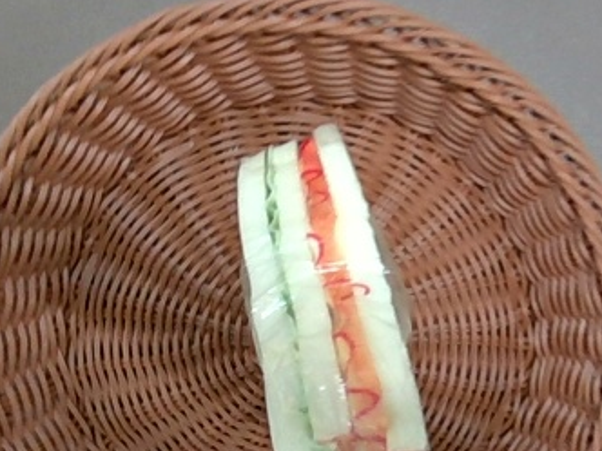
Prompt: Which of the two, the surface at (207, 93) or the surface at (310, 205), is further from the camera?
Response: surface at (207, 93)

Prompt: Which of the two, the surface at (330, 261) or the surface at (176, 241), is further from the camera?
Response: surface at (176, 241)

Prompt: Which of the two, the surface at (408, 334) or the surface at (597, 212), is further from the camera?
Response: surface at (408, 334)

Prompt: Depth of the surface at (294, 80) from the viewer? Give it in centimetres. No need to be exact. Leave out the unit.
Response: 31

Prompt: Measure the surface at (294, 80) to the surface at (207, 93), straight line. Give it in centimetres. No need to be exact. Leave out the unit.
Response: 4

